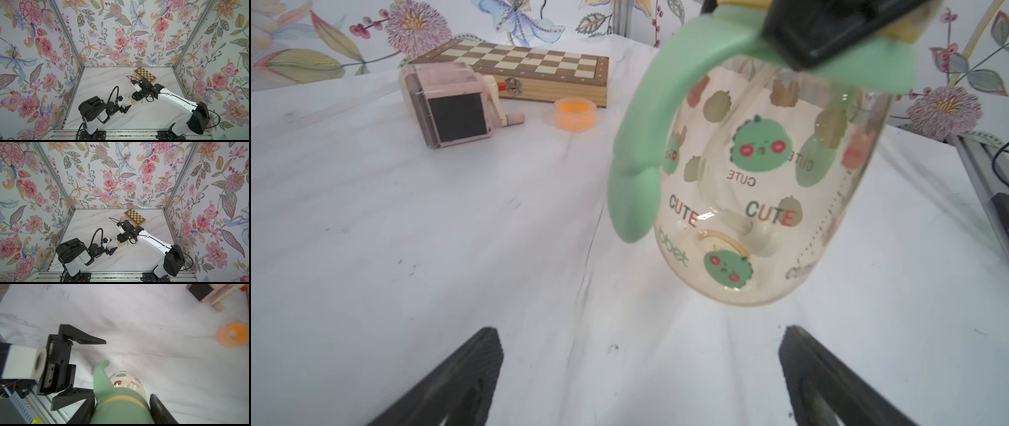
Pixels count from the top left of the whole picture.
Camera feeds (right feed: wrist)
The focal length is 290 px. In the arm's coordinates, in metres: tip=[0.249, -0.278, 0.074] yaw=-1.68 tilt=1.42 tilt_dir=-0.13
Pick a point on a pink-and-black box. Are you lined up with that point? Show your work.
Pink-and-black box: at (446, 111)
Where the gripper would land if lowered vertically: (625, 424)
Gap right in the picture ≈ -0.177 m
Gap up in the picture ≈ 0.198 m
Picture right, in the arm's axes = (cos(yaw), sin(yaw)) = (cos(-1.68), sin(-1.68)) = (-0.109, -0.994)
Picture up, in the arm's axes = (-sin(yaw), cos(yaw)) = (0.994, -0.109)
Move = gap right * picture right + gap up * picture up = -0.177 * (-0.109, -0.994) + 0.198 * (0.994, -0.109) = (0.216, 0.154) m
Goal = tip + move = (0.249, -0.278) + (0.216, 0.154) = (0.465, -0.124) m
Distance to move = sqrt(0.216^2 + 0.154^2) = 0.265 m
Lined up (within 0.02 m)? 0.265 >= 0.02, so no
